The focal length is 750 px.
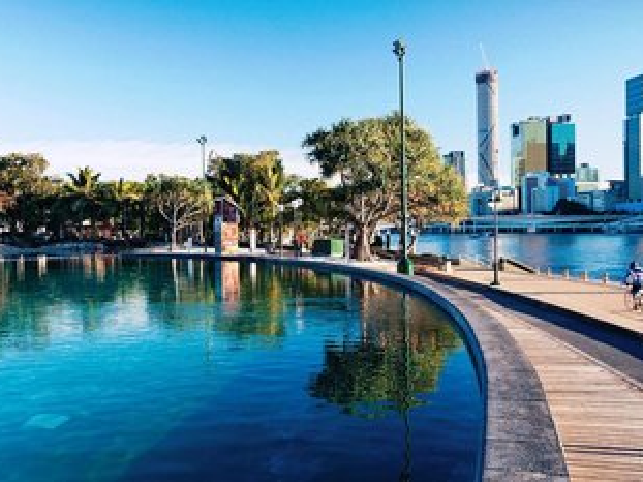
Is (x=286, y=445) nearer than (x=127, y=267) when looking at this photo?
Yes

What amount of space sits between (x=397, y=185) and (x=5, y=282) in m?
26.9

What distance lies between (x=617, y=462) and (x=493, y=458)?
1.17 meters

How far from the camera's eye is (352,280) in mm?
38728

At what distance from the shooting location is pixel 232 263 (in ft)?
186

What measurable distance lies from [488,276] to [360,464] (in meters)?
28.1

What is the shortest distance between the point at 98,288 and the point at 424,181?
25.1 meters

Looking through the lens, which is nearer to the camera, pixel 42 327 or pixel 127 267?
pixel 42 327

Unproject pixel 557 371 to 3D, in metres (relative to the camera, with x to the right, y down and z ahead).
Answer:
(3.76, 2.10, 12.60)

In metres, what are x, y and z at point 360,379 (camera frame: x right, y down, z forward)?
(0.70, 2.57, 14.13)

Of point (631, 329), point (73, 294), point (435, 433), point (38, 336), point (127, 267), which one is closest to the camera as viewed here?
point (435, 433)

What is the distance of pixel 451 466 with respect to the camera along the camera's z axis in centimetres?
922

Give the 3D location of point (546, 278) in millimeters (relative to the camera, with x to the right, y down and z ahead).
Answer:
(10053, 1674, 35140)

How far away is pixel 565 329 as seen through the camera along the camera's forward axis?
1787 centimetres

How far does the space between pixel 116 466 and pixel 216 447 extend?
1.37 metres

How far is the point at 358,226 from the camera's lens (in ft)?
190

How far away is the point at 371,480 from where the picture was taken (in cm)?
869

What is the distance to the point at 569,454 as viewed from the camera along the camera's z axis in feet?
26.4

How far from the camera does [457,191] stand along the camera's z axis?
5485cm

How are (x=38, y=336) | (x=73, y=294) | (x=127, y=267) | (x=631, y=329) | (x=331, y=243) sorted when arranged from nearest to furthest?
(x=631, y=329), (x=38, y=336), (x=73, y=294), (x=127, y=267), (x=331, y=243)

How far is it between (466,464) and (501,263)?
34.8 m

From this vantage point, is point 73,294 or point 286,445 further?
point 73,294

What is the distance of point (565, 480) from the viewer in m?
7.12
